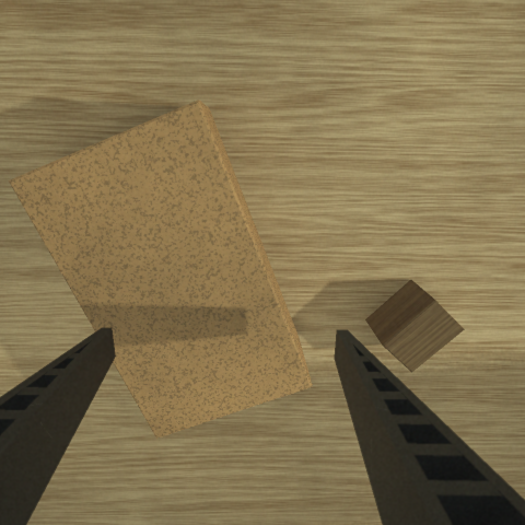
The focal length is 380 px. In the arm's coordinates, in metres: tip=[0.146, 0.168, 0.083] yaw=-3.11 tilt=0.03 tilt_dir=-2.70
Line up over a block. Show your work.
Block: pixel (412, 325)
Spot straight below the gripper: (226, 319)
Offset right in the picture ≈ 0.077 m
Offset up in the picture ≈ -0.011 m
Picture right, in the arm's axes = (cos(yaw), sin(yaw)) = (cos(-3.11), sin(-3.11)) = (-1.000, -0.032)
Picture up, in the arm's axes = (-sin(yaw), cos(yaw)) = (0.032, -1.000)
Move = offset right × picture right + offset up × picture up = 0.077 × (-1.000, -0.032) + (-0.011) × (0.032, -1.000) = (-0.077, 0.009) m
Goal = tip + move = (0.146, 0.168) + (-0.077, 0.009) = (0.069, 0.177) m
Length of the move = √((-0.077)² + 0.009²) = 0.078 m
Lined up to begin with (within 0.02 m)? 0.078 ≥ 0.02, so no
